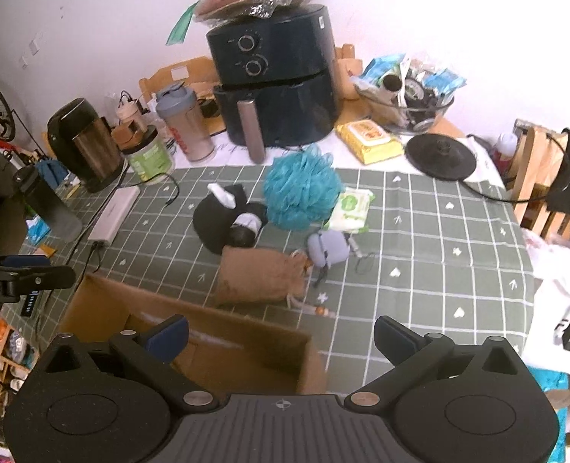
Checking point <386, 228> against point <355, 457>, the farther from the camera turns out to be point <386, 228>.
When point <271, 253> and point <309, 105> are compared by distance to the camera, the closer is point <271, 253>.
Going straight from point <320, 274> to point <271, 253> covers 3.1 inches.
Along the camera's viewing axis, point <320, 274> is 15.7 inches out.
